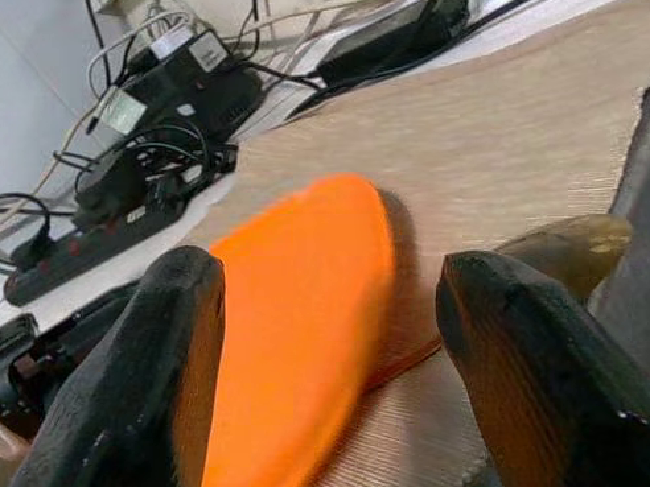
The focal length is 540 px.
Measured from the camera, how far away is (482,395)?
87 millimetres

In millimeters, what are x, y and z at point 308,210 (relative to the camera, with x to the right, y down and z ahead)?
(-11, -20, 321)

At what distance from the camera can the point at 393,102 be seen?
411mm

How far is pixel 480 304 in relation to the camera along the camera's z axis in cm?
8.7

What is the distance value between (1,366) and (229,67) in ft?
1.55

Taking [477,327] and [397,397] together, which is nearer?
[477,327]

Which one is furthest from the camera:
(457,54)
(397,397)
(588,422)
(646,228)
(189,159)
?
(189,159)

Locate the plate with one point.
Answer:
[293,301]

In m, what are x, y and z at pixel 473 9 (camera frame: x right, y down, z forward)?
(0.124, -0.197, 0.446)

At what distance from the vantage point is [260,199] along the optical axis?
1.390 feet

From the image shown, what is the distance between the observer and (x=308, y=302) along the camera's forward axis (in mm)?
256

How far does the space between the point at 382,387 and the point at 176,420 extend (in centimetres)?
14.9

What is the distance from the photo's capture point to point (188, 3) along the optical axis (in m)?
0.68

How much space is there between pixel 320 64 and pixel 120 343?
1.647ft

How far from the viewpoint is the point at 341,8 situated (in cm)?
53.9

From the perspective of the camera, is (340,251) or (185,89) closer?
(340,251)

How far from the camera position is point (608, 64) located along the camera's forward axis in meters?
0.27

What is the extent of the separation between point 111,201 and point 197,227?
0.12m
